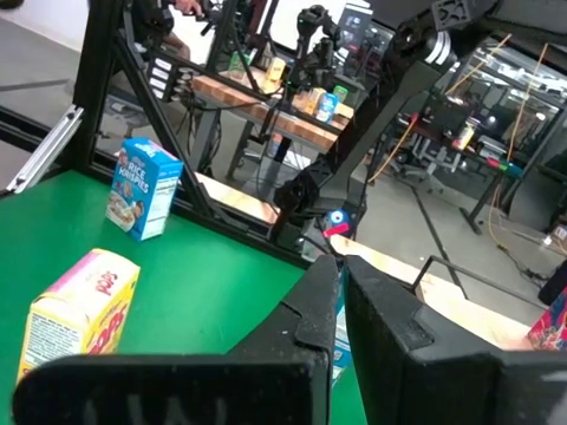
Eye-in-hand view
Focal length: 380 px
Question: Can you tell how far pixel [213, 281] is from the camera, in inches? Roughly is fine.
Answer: Estimated at 21 inches.

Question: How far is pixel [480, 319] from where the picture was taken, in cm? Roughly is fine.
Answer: 41 centimeters, roughly.

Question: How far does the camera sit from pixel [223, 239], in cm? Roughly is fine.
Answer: Estimated at 63 centimeters.

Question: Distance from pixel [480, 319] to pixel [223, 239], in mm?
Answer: Just about 390 millimeters.

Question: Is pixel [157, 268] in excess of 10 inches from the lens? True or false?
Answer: true

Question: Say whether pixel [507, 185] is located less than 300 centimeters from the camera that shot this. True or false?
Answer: false

